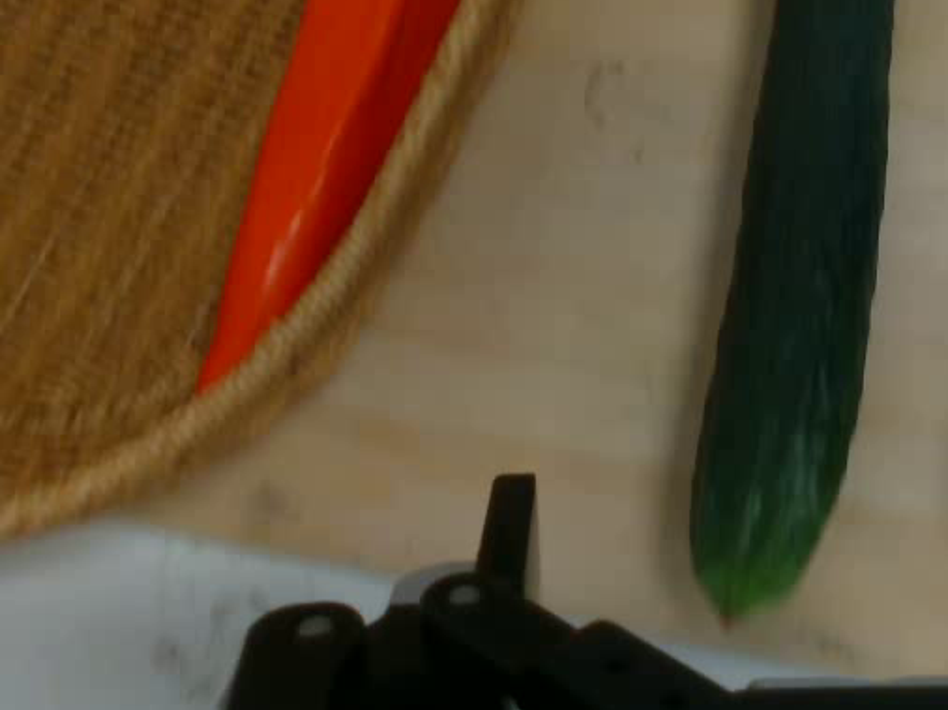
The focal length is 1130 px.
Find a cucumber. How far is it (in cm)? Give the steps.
Position in the image: (784, 392)
Opposite edges: (734, 258), (873, 281)
Size in the image = sqrt((873 - 734)^2 + (281 - 258)^2) = 141 px
Real size: about 3.8 cm
Distance from the camera = focal length * real size / size in the image = 1130 * 3.8 / 141 = 30.5 cm
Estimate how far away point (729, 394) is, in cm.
29.5
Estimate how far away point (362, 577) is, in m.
0.322
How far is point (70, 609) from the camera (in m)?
0.330
